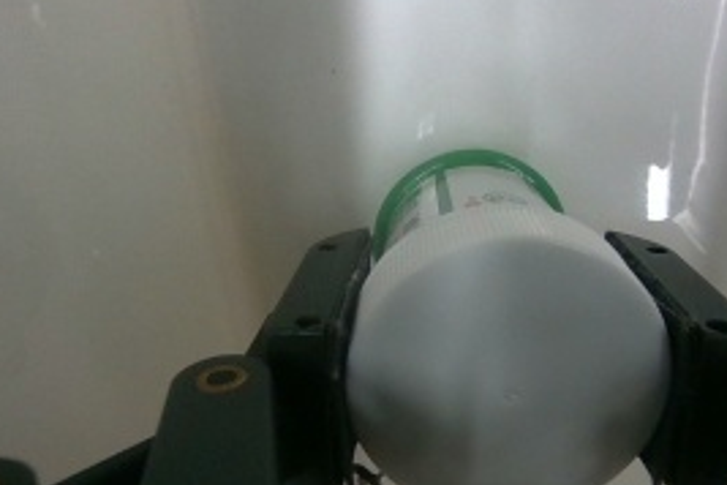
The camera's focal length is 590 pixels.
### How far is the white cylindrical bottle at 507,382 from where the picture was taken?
About 74 millimeters

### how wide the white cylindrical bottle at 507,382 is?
About 41 millimeters

